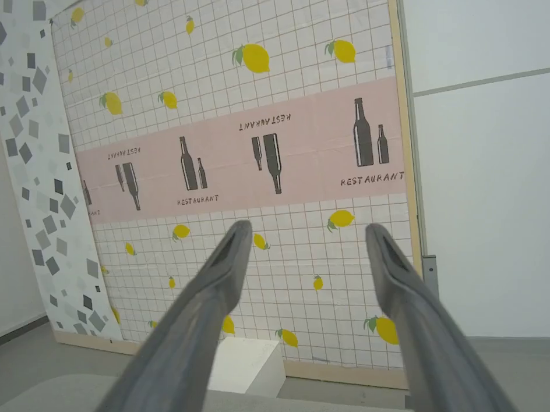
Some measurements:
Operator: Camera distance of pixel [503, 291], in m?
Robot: Around 0.854 m.
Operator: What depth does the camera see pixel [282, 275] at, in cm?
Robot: Around 94.8 cm.
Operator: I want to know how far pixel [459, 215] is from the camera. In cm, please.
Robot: Around 87.0 cm.
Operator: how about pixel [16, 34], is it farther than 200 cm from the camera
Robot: Nope.
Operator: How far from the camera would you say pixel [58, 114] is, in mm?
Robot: Around 1233 mm.
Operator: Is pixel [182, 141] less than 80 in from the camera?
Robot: Yep.
